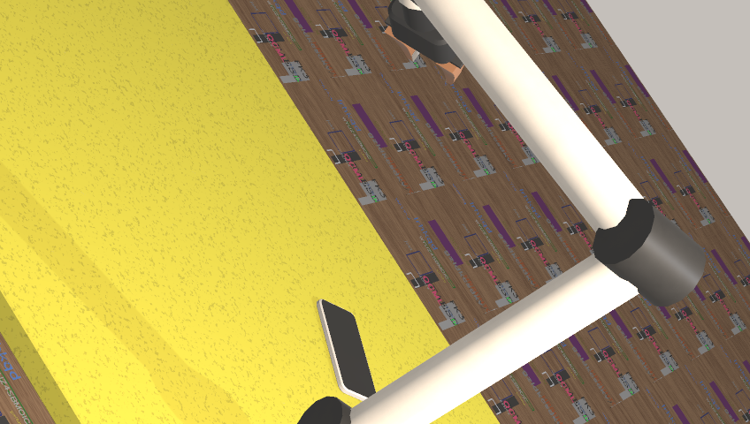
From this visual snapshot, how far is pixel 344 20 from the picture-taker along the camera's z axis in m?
5.36

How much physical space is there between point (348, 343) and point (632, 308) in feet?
10.59

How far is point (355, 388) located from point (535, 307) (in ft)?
1.61

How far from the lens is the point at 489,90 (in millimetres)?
2178

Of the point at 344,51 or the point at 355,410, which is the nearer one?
the point at 355,410

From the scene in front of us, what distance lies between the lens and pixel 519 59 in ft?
7.12

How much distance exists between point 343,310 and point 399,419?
0.46 meters

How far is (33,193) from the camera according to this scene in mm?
2270

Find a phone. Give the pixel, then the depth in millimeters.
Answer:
(346,351), 2584 millimeters

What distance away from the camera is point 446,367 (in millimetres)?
2163

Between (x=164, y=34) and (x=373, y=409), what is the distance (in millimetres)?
720

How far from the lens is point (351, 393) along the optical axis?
253.9 cm

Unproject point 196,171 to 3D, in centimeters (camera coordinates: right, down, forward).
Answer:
(-21.9, -4.9, 257.3)

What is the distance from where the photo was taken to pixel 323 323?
258.9 cm

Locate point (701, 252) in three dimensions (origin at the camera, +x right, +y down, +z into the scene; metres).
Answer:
(0.323, 0.040, 2.076)

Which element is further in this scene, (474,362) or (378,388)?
(378,388)

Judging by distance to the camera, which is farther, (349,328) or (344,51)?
(344,51)

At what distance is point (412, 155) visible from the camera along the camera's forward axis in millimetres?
5196
